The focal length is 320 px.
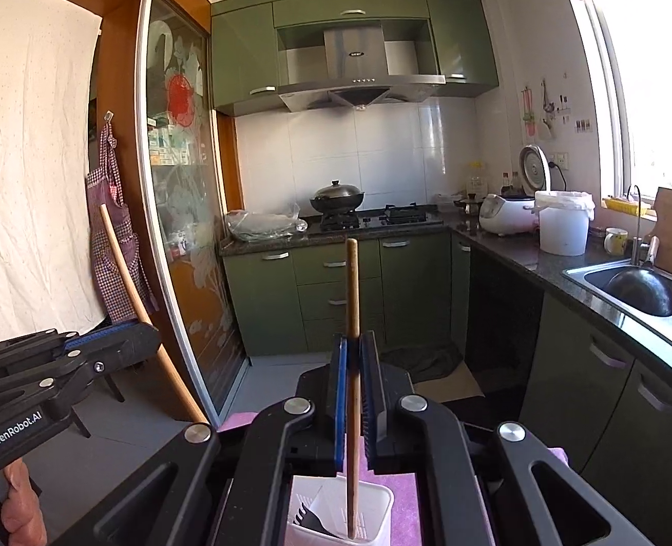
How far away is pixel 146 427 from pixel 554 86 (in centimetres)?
282.5

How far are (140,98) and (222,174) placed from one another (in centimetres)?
89.7

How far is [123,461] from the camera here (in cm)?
112.4

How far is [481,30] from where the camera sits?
1.394 m

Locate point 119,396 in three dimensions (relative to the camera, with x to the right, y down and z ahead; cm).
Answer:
(-140.9, 80.6, 158.5)

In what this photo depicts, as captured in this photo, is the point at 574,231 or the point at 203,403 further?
the point at 203,403

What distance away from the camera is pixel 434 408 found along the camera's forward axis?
76mm

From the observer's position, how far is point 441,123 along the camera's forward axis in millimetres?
1970

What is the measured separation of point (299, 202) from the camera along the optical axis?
2.135m

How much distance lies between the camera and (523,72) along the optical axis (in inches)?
51.31

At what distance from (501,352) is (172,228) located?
148.6cm

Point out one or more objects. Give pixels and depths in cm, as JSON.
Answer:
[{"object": "black fork", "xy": [315, 520], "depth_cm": 20.1}]

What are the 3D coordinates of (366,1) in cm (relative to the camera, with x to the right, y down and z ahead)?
(16.2, -162.7, 136.7)

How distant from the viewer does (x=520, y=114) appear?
4.806 feet

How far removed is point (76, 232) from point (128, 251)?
0.252m

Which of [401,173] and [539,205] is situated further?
[401,173]

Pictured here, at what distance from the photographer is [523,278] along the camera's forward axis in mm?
906

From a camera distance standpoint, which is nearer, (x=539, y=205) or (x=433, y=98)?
(x=539, y=205)
